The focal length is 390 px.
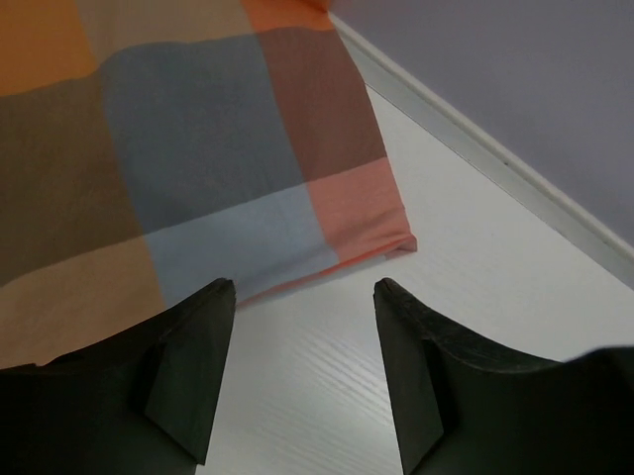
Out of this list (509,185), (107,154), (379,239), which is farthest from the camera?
(509,185)

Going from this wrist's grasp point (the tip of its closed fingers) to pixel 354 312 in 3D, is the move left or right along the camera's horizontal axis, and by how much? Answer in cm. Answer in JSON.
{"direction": "right", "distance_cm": 2.8}

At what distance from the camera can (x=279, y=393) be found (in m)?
0.226

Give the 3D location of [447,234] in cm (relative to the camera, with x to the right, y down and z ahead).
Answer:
(8.9, -0.6, 27.1)

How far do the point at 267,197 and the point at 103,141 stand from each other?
9.8cm

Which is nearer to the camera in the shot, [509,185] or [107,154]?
[107,154]

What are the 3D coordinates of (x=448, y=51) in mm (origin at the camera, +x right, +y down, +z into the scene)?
(86, -128, 257)

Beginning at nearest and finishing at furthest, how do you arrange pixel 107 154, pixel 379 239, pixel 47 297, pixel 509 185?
pixel 47 297
pixel 107 154
pixel 379 239
pixel 509 185

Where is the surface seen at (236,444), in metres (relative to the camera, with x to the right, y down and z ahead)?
(-0.047, 0.114, 0.217)

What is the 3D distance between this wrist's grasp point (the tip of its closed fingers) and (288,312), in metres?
0.089

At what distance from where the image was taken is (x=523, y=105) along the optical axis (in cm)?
26.3

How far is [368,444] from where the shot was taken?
23.4 cm

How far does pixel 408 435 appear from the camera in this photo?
9.5 centimetres

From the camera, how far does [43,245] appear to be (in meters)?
0.203

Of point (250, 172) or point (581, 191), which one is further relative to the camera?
point (581, 191)

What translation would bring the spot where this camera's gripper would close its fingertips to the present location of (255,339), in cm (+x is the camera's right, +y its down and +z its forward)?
(-3.2, 4.0, 7.7)

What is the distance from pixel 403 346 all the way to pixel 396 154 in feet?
0.638

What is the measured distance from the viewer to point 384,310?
12.5cm

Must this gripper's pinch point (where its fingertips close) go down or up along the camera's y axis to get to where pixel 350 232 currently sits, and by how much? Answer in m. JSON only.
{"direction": "up", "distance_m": 0.023}

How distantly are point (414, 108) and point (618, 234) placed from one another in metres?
0.203

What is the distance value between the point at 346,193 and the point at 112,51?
16.4 cm

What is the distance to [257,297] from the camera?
23.1 centimetres

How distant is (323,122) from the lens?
258mm

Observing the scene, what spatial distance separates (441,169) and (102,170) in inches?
8.60

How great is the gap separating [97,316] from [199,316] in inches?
4.89

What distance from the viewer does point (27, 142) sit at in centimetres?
20.8

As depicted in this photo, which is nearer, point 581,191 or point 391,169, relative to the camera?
point 391,169
